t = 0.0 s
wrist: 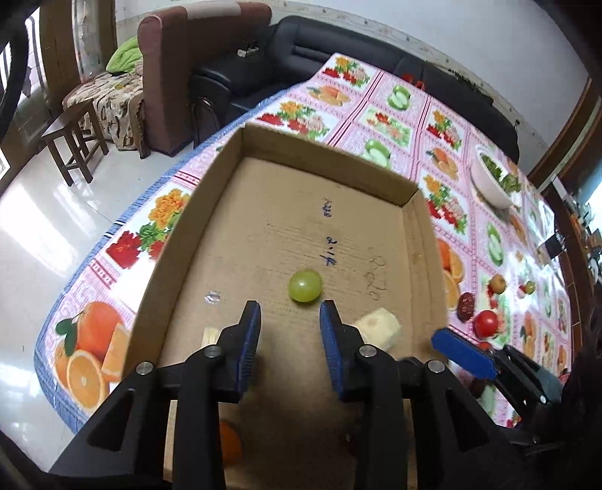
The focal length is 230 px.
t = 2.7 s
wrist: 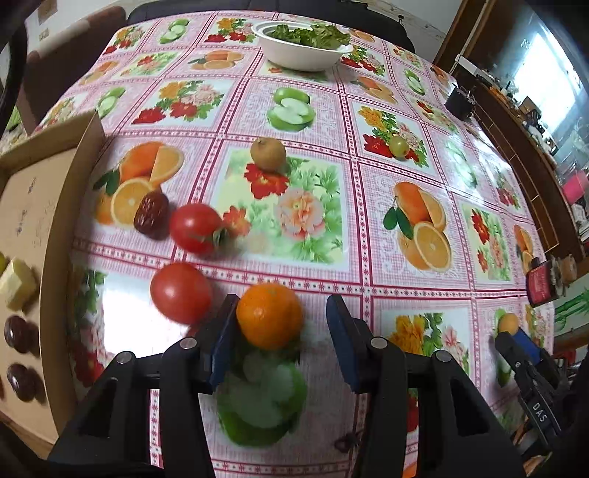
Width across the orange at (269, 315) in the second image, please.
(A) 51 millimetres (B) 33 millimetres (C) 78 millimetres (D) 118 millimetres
(B) 33 millimetres

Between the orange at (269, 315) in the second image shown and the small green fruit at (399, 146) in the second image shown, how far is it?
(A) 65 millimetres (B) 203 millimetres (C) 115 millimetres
(B) 203 millimetres

